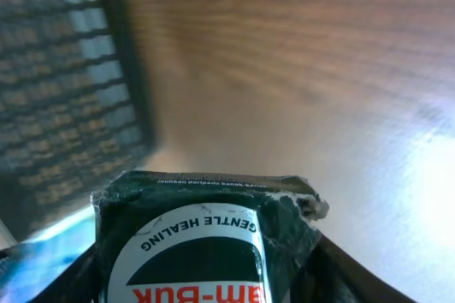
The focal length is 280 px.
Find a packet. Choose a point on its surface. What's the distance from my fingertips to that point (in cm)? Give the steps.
Where the fingertips would meet: pixel (196, 254), depth ≈ 9.5 cm
Packet: pixel (208, 239), depth ≈ 7.1 cm
Forward = object depth - fingertip depth = 7.1 - 9.5 = -2.4 cm
Right of the fingertips ≈ 0.3 cm
Down from the fingertips ≈ -1.3 cm
Total distance = √(forward² + right² + down²) = √((-2.4)² + 0.3² + (-1.3)²) = 2.7 cm
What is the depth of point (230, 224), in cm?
7.2
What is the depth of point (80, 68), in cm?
38.7
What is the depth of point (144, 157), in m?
0.500
